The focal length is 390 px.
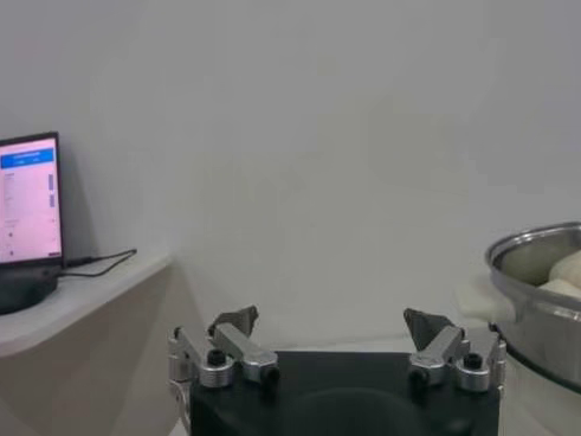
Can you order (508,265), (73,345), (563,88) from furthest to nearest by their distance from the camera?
1. (73,345)
2. (563,88)
3. (508,265)

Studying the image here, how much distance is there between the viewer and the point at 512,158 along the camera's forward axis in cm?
61.6

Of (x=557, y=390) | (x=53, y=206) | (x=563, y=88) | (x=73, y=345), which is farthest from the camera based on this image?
(x=73, y=345)

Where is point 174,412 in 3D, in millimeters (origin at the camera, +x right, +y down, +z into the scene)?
(-242, 408, 831)

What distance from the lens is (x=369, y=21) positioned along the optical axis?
634mm

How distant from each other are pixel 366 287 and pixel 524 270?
1.002ft

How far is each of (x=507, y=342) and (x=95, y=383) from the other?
2.727ft

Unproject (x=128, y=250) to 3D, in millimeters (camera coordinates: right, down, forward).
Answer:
(-316, 64, 785)

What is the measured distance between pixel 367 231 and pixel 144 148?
44.2 centimetres

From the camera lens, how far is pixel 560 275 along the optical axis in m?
0.420

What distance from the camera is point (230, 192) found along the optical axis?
728 millimetres

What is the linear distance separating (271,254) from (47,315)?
1.161 ft

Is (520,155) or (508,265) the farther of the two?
(520,155)

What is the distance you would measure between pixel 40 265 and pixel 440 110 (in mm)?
770

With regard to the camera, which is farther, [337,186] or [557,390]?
[337,186]

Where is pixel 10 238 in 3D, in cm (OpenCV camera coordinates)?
(-53.1, 3.9, 77.3)

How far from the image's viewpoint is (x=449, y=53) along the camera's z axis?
61.5cm

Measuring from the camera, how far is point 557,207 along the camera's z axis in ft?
2.007

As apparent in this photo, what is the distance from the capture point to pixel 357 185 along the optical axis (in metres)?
0.677

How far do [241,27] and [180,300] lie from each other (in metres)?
0.518

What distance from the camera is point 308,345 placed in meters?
0.735

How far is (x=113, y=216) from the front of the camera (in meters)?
0.787

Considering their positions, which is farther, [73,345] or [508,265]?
[73,345]
